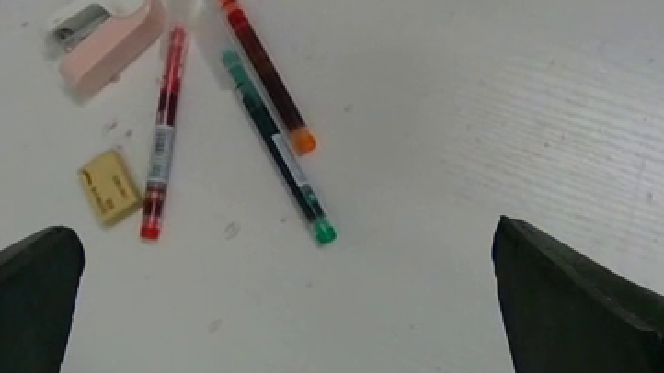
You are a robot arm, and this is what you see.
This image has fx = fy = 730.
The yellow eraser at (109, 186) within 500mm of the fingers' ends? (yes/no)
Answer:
yes
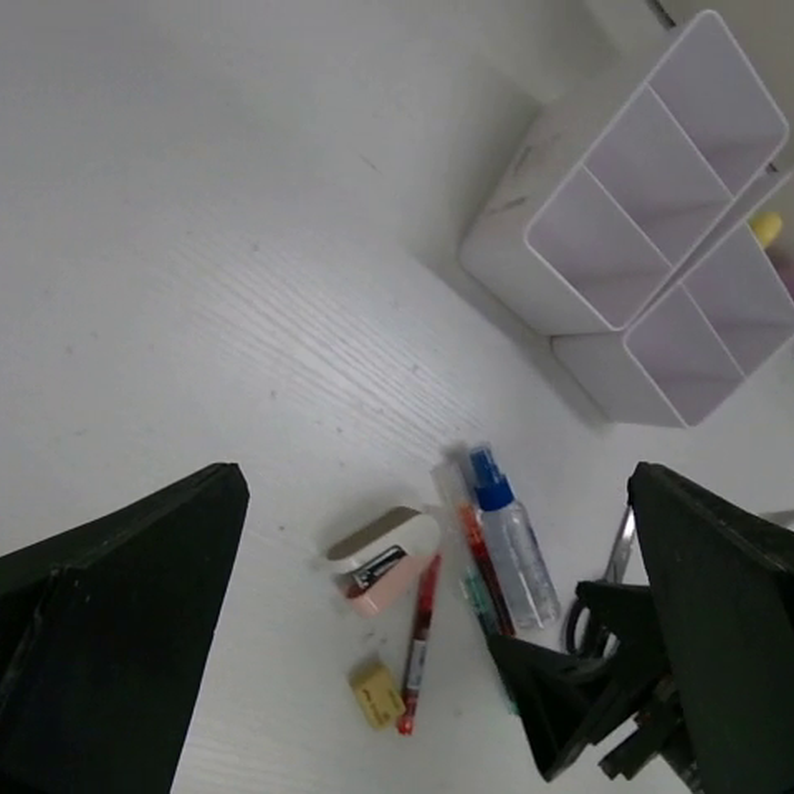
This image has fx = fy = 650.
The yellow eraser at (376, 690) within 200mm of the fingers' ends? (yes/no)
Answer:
no
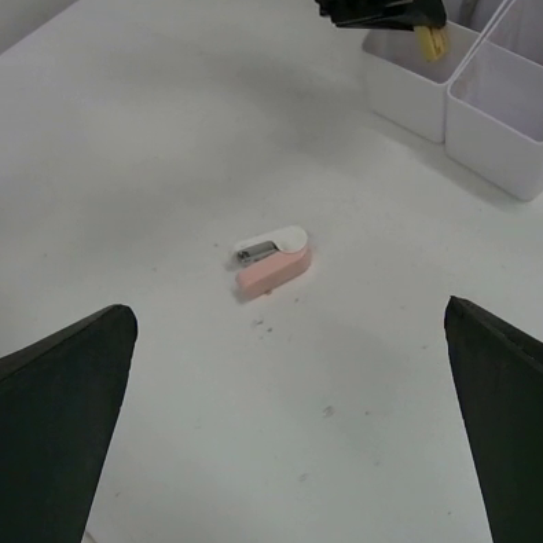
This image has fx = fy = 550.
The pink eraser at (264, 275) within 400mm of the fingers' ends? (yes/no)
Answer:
yes
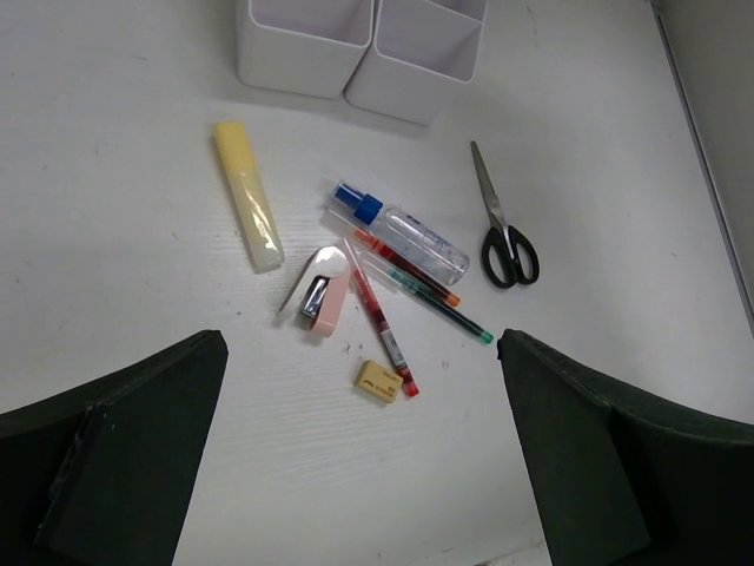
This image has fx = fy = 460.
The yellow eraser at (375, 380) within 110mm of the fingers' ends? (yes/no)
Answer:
no
